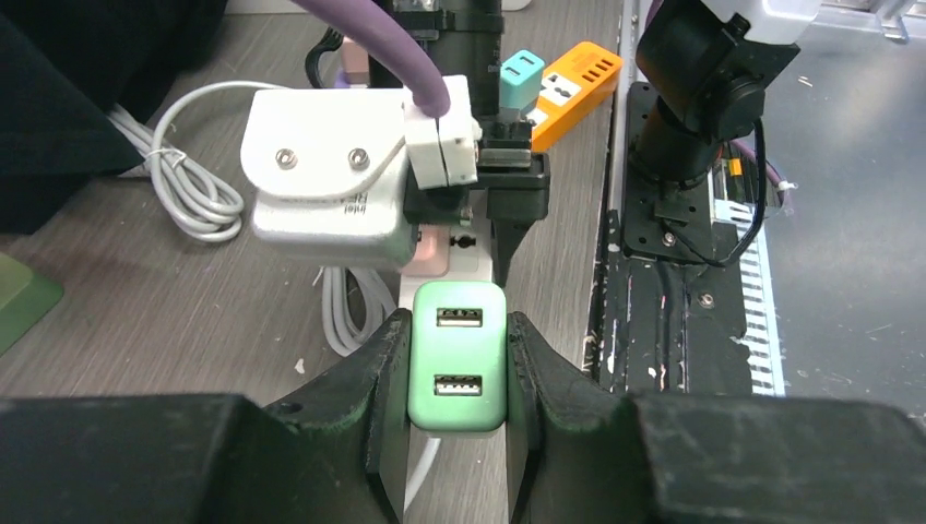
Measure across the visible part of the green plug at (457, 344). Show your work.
Physical size: about 3.9 cm
Endpoints: (457, 282), (457, 431)
Size in pixels = 431 - 282 = 149 px
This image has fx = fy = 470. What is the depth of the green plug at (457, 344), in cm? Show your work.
Depth = focal length * physical size / size in pixels = 470 * 3.9 / 149 = 12.3 cm
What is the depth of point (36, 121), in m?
0.224
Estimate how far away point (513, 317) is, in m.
0.136
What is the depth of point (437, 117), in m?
0.108
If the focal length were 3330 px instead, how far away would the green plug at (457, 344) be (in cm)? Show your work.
Depth = focal length * physical size / size in pixels = 3330 * 3.9 / 149 = 87.2 cm
